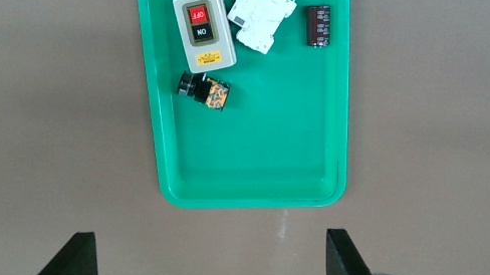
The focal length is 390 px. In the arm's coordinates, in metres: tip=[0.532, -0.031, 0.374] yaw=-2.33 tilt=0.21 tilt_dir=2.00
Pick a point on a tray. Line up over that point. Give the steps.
Tray: at (271, 151)
Going straight down, the gripper lands at: (252, 57)
Gap right in the image: about 0.026 m
Gap up in the image: about -0.136 m
Image right, in the arm's axes = (cos(yaw), sin(yaw)) = (cos(-2.33), sin(-2.33)) = (-0.688, -0.725)
Image up, in the arm's axes = (-sin(yaw), cos(yaw)) = (0.725, -0.688)
Move = gap right * image right + gap up * image up = 0.026 * (-0.688, -0.725) + (-0.136) * (0.725, -0.688) = (-0.116, 0.075) m
Target = tip + move = (0.532, -0.031) + (-0.116, 0.075) = (0.416, 0.044) m
Length of the move = sqrt((-0.116)^2 + 0.075^2) = 0.138 m
Lined up to begin with (within 0.02 m)? 0.138 >= 0.02, so no
